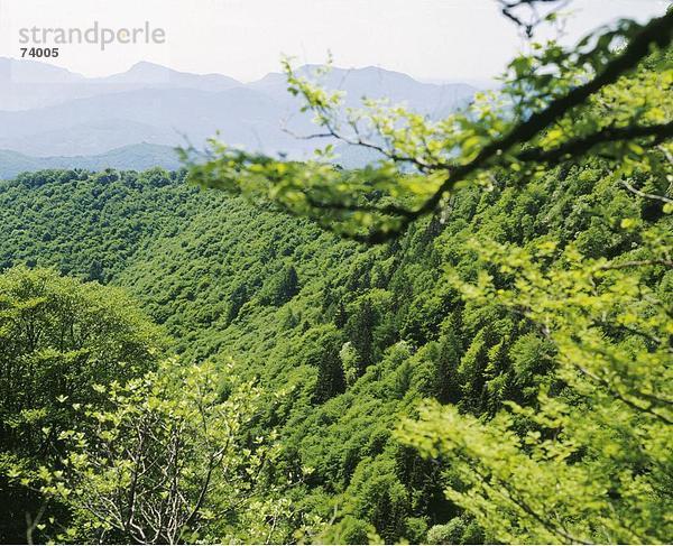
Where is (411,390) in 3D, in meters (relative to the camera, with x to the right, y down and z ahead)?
(4.40, 6.95, 30.20)

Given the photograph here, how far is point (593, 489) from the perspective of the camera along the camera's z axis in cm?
608

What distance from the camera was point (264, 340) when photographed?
191 ft

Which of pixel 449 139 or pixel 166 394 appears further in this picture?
pixel 166 394

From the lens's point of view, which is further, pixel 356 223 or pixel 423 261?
pixel 423 261

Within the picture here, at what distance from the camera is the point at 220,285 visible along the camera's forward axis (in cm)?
7881

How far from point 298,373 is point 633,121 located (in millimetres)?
41497

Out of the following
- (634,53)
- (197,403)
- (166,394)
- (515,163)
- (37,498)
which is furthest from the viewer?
(37,498)

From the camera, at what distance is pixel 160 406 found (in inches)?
432

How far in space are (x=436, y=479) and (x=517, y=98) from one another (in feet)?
73.7

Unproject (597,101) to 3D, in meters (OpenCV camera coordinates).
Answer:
(2.57, -1.69, 5.04)

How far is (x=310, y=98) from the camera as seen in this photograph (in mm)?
4859

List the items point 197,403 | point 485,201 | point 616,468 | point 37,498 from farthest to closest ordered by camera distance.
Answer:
1. point 485,201
2. point 37,498
3. point 197,403
4. point 616,468

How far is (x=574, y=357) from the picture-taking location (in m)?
5.96

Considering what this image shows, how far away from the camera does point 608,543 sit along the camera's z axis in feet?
23.7

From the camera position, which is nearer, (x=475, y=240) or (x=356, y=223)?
(x=356, y=223)

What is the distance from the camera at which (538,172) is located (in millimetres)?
3994

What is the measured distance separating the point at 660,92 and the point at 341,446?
96.2 ft

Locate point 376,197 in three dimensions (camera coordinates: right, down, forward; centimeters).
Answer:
(415, -784, 5338)

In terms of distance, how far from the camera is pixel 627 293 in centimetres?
645

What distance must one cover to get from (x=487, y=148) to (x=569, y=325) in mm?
4569

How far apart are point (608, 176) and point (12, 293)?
3294 centimetres

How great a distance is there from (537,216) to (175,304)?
198ft
